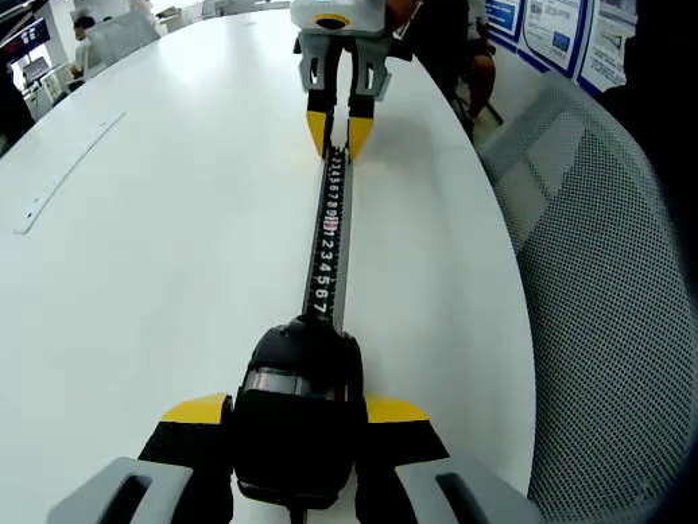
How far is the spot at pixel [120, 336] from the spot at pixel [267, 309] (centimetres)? 12.2
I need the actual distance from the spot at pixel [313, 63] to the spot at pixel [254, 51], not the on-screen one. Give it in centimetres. 49.3
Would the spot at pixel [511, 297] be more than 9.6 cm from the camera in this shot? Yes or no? Yes
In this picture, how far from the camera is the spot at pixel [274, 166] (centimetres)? 27.4
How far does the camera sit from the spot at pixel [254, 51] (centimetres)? 54.0
